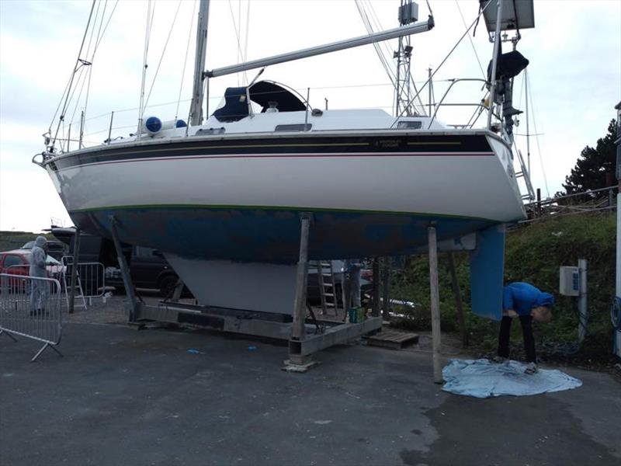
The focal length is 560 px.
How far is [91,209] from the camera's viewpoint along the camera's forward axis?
336 inches

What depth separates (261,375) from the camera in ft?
19.5

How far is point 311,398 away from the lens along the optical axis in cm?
515

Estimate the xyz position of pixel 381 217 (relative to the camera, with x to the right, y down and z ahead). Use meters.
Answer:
(0.79, -0.17, 6.28)

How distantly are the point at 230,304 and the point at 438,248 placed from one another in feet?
10.0

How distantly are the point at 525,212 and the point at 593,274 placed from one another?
2.28 m

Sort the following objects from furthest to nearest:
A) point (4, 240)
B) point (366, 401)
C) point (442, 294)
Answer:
point (4, 240)
point (442, 294)
point (366, 401)

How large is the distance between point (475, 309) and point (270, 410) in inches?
114

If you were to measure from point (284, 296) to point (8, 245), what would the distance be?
68.0 ft

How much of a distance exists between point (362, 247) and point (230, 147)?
199 centimetres

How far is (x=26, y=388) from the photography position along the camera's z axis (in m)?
5.23

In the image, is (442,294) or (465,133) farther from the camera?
(442,294)

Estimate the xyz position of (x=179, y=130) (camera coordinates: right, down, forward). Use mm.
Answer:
(-1761, -1375, 7602)

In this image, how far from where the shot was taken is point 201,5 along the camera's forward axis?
8.71 metres

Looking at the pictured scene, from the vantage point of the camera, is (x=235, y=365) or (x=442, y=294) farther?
(x=442, y=294)

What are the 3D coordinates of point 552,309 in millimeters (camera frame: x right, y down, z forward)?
(3353, 1060, 7828)

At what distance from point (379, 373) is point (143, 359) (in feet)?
8.99

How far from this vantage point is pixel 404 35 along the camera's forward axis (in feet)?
21.7

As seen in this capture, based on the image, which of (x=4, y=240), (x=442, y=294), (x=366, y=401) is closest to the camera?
(x=366, y=401)

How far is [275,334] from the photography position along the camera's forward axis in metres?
6.96

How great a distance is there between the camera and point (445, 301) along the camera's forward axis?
32.5 feet

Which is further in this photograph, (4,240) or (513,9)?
(4,240)

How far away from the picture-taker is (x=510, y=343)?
7.41 m
